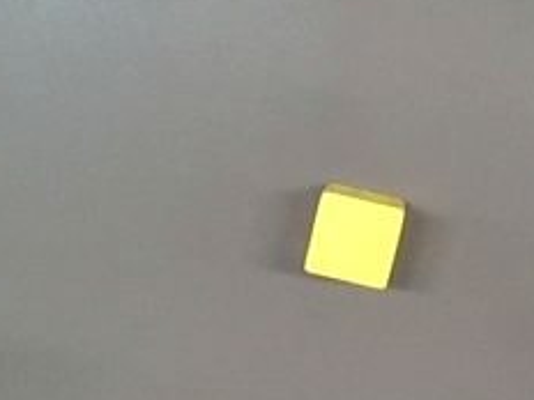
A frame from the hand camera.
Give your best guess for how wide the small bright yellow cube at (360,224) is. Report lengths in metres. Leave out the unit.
0.050
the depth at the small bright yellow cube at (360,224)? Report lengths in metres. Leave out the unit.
0.519
